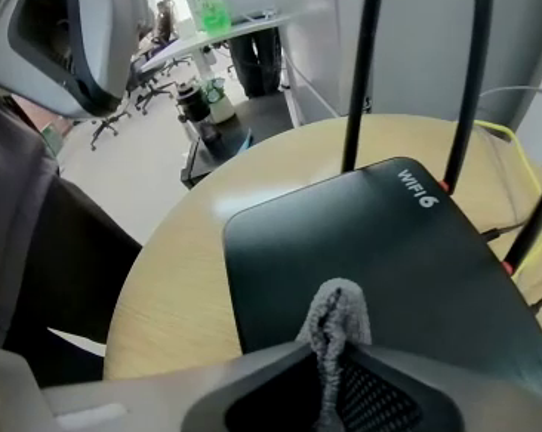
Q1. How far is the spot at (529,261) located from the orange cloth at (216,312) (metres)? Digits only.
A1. not in this picture

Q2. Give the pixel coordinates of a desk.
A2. (199,42)

